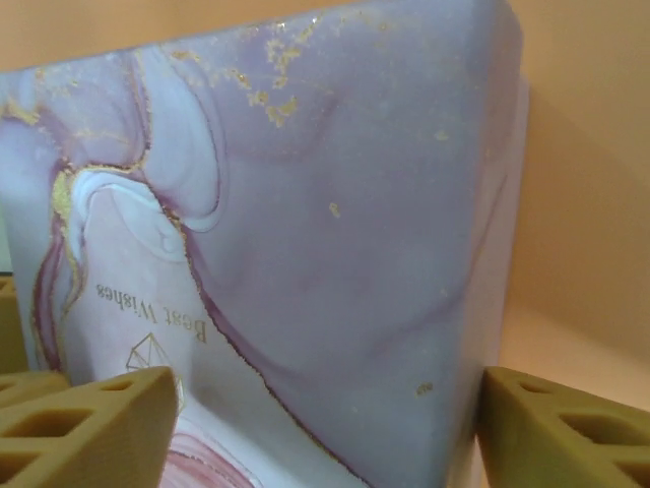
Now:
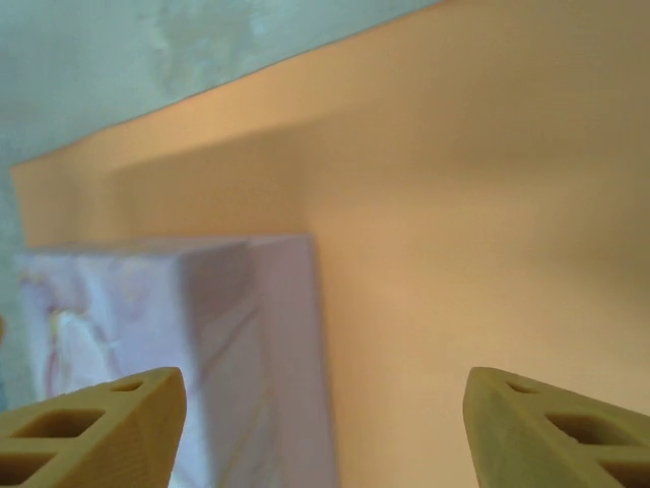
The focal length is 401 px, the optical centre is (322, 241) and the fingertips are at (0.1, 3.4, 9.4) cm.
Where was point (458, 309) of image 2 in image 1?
out of view
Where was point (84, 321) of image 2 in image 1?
[134, 182]
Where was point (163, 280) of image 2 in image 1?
[420, 50]
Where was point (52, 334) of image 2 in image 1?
[52, 216]
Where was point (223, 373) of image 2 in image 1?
[481, 278]
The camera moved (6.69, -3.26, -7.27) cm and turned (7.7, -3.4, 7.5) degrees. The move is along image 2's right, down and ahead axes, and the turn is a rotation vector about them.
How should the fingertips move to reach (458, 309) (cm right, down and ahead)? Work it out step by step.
In image 1: out of view, so can't triangulate
Depth: about 14.1 cm
Right of the camera = (x - centre x) * depth / focal length = (458 - 322) * 14.1 / 401 = 4.8 cm
Down from the camera = (y - centre y) * depth / focal length = (309 - 241) * 14.1 / 401 = 2.4 cm
Offset = (right, down, depth) - fingertips = (4.8, 2.4, 14.1) - (0.1, 3.4, 9.4) = (4.7, -1.0, 4.7) cm
Would closing now pinch that exact spot? no
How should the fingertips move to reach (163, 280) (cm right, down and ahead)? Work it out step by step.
In image 1: (420, 50)
Lens distortion: small
Without the rotation = (420, 50) rotated by (-7.7, 3.4, -7.5) degrees = (418, 98)
Parallax in x = 418 - 163 = 255 px
Pixels from centre = 418 - 322 = 96 px
Depth = (focal length * move right - pixels from centre * move ahead) / parallax = (401 * 6.69 - 96 * (-7.27)) / 255 = (2682.69 - (-697.92)) / 255 = 3380.61 / 255 = 13.3 cm
Right of the camera = (x - centre x) * depth / focal length = (163 - 322) * 13.3 / 401 = -5.3 cm
Down from the camera = (y - centre y) * depth / focal length = (280 - 241) * 13.3 / 401 = 1.3 cm
Offset = (right, down, depth) - fingertips = (-5.3, 1.3, 13.3) - (0.1, 3.4, 9.4) = (-5.4, -2.1, 3.9) cm
Would closing now pinch that exact spot? no
